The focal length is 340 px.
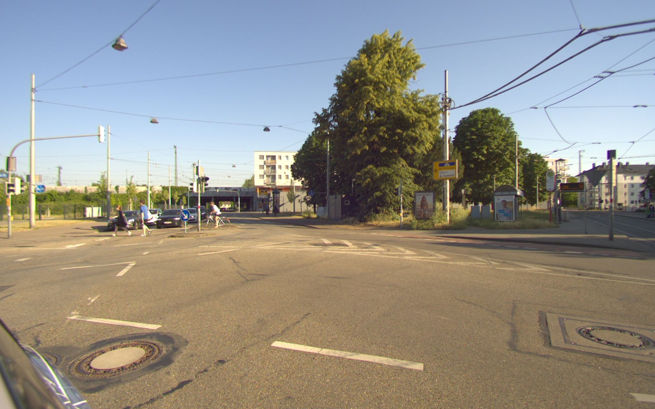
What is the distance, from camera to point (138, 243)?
13966mm

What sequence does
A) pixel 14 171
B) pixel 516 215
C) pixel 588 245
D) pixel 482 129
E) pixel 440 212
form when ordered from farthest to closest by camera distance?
pixel 482 129 > pixel 516 215 > pixel 440 212 > pixel 14 171 > pixel 588 245

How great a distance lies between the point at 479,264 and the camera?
8728 millimetres

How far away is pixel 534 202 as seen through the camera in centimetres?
8051

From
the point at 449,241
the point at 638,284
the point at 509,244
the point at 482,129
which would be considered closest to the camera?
the point at 638,284

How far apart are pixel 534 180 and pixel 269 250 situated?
84.1 m

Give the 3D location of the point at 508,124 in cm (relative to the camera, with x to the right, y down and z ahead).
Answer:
(2143, -919, 4066)

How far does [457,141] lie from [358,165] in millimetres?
18845

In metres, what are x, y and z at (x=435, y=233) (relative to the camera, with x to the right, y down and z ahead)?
(6.92, 1.76, 21.81)

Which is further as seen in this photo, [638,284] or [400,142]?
[400,142]

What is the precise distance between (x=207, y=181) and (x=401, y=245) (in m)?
12.8

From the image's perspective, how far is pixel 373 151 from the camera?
29662 millimetres

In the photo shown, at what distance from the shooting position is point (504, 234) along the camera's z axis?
1922 cm

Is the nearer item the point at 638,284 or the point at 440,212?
the point at 638,284

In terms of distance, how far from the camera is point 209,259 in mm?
9102

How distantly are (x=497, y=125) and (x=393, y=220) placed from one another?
21.4 meters

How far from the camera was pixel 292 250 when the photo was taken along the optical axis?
435 inches

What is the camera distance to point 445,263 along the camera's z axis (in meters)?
9.08

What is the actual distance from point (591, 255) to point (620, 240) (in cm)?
681

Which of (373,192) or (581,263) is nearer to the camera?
(581,263)

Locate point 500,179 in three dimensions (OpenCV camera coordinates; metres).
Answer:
(20.83, -2.92, 41.27)

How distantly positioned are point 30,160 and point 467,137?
43.0 meters

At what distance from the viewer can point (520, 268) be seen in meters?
8.41
